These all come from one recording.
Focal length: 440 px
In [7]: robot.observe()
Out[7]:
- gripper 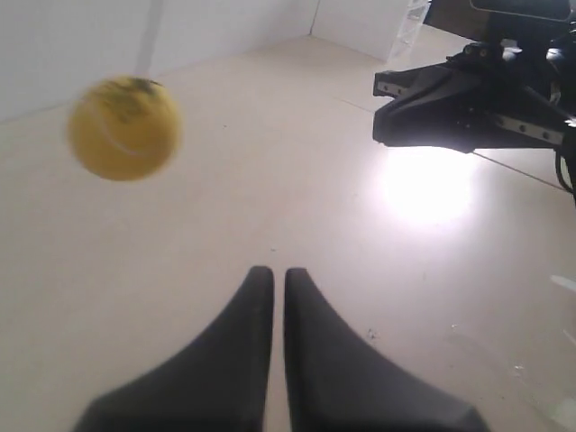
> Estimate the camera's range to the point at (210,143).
Somewhere near 609 mm.
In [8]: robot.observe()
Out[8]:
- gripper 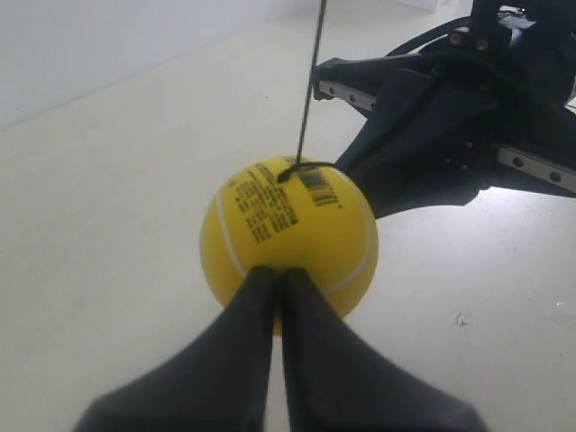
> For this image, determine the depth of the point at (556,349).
Estimated at 321 mm.
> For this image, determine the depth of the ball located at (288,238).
Its depth is about 132 mm.
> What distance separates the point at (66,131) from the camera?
It's 505 mm away.
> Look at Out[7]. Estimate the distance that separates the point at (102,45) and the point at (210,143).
roughly 217 mm
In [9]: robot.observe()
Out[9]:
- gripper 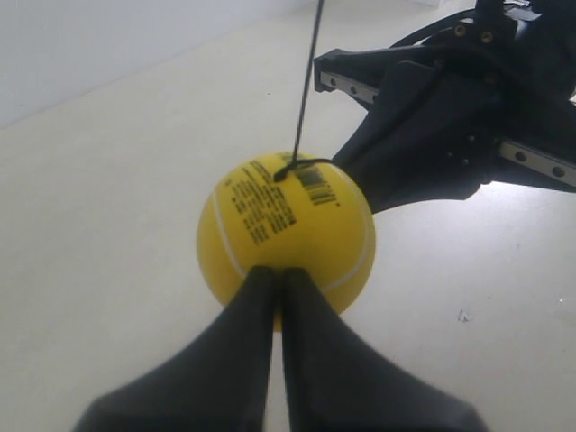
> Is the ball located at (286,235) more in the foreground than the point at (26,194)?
yep
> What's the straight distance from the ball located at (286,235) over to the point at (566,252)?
Somewhere around 360 mm.
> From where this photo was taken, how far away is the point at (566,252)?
Around 395 mm.
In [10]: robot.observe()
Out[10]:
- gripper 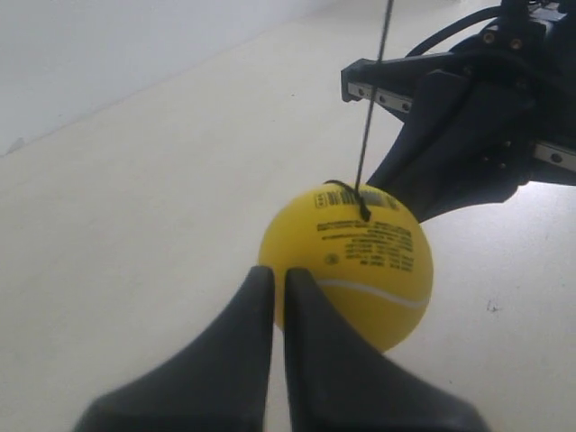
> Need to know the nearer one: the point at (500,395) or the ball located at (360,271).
The closer one is the ball located at (360,271).
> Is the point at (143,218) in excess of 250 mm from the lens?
yep
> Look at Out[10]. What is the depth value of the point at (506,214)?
It's about 419 mm away.
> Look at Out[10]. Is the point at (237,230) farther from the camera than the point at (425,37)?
nope
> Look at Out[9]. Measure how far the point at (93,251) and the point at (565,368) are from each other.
Straight line: 353 mm.
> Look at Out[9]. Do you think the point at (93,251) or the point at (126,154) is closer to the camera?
The point at (93,251) is closer.
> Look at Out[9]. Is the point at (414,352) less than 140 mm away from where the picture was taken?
nope
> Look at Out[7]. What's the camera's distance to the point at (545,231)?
It's about 592 mm away.
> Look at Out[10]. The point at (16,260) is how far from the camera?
371 mm or so.
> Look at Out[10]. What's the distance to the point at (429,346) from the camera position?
Close to 311 mm.
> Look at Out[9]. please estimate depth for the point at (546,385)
Its depth is about 295 mm.
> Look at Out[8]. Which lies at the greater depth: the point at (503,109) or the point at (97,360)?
The point at (97,360) is further away.
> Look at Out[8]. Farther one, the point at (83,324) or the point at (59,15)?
I'd go with the point at (59,15).
